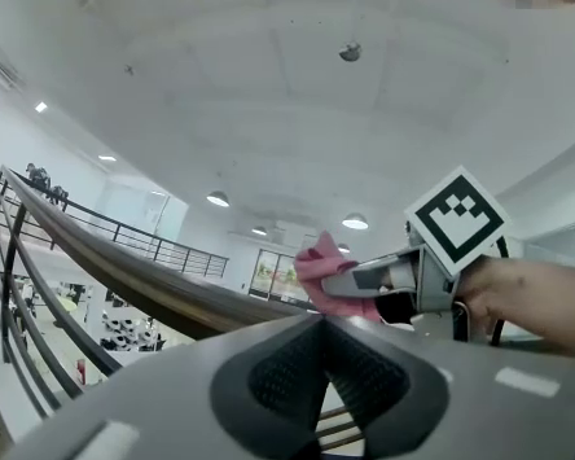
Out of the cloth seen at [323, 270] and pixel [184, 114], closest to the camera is the cloth seen at [323, 270].
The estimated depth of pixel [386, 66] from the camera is 5.6ft.
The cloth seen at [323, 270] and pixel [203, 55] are 11.6ft apart.
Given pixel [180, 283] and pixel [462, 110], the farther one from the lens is pixel [462, 110].
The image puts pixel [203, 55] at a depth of 7.3ft.
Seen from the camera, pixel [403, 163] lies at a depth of 10.4ft.
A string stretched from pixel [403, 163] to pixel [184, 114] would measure 15.0ft.
